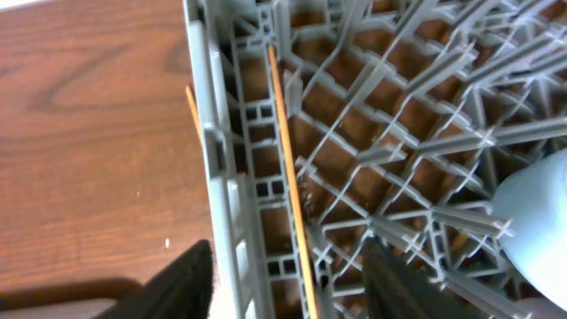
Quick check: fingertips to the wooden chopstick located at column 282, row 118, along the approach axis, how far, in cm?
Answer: 15.5 cm.
